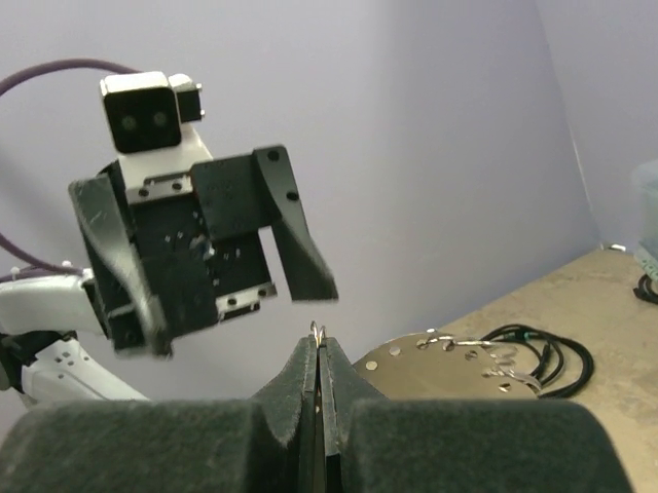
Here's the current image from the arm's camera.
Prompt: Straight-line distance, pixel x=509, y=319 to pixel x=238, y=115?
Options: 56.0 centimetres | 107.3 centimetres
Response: 56.0 centimetres

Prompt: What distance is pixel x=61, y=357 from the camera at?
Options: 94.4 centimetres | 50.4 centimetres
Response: 50.4 centimetres

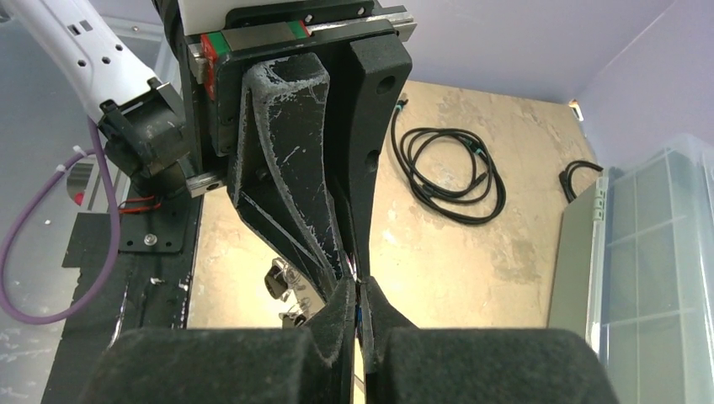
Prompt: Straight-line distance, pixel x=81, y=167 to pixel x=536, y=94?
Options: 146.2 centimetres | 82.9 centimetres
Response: 82.9 centimetres

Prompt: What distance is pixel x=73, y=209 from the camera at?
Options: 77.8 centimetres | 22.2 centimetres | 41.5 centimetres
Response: 41.5 centimetres

